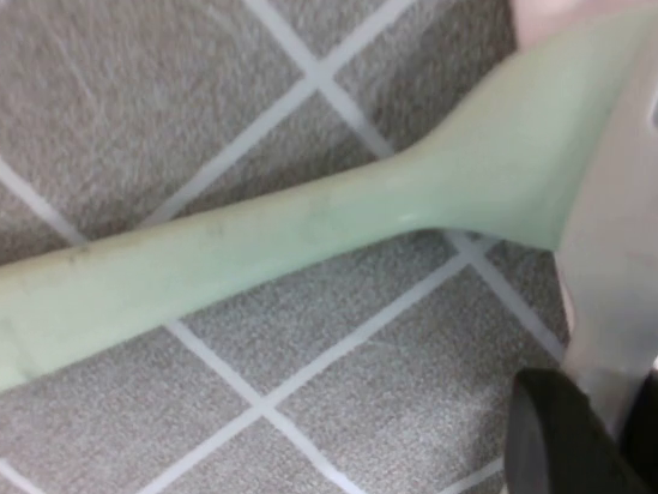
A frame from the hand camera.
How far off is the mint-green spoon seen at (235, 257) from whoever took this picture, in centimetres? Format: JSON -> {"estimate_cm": 10.2}
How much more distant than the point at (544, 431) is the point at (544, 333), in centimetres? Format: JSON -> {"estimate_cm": 2.9}
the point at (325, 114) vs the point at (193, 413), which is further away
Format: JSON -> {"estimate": "point at (193, 413)"}
